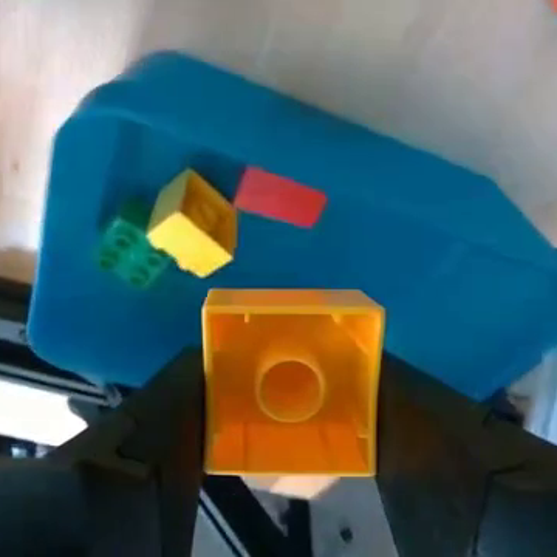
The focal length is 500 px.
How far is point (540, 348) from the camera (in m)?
0.184
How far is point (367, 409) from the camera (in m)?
0.094
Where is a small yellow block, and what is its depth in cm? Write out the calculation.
Position in the image: (194, 217)
Opposite edges: (160, 195), (231, 259)
Apparent size = sqrt((231 - 160)**2 + (259 - 195)**2) = 96 px
Physical size ~ 4.0 cm
Depth = focal length * physical size / apparent size = 500 * 4.0 / 96 = 20.8 cm
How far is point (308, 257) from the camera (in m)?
0.246
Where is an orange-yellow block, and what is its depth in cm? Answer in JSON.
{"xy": [293, 341], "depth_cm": 9.8}
